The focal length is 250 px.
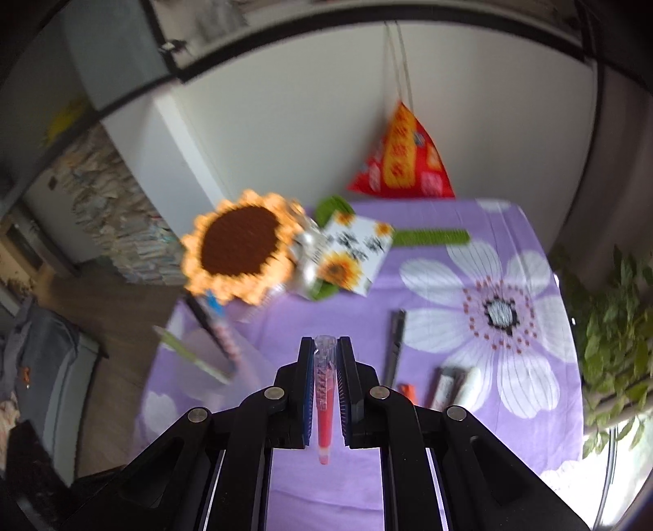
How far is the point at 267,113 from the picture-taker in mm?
471

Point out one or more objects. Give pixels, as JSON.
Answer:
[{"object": "red pen", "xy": [325, 424]}]

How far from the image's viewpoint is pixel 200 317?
0.20m

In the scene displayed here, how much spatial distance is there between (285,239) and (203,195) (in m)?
0.43

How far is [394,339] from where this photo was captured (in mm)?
259

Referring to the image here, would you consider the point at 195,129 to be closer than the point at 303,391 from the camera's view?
No

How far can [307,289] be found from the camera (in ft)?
0.96

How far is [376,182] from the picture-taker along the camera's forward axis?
0.45 metres

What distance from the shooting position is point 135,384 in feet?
2.91

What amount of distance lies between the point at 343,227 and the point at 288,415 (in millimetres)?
294

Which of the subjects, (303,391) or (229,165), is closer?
(303,391)

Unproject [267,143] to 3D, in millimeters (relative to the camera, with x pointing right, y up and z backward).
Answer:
(-137, 330, -538)

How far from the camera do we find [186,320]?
0.35 meters

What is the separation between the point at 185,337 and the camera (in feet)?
1.09

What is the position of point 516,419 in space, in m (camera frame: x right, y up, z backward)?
(0.196, -0.143, -0.170)

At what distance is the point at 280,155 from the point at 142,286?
1.34 metres

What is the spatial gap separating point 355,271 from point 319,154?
38.3cm

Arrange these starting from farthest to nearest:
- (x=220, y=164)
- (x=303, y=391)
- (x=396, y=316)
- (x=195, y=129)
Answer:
(x=220, y=164)
(x=195, y=129)
(x=396, y=316)
(x=303, y=391)
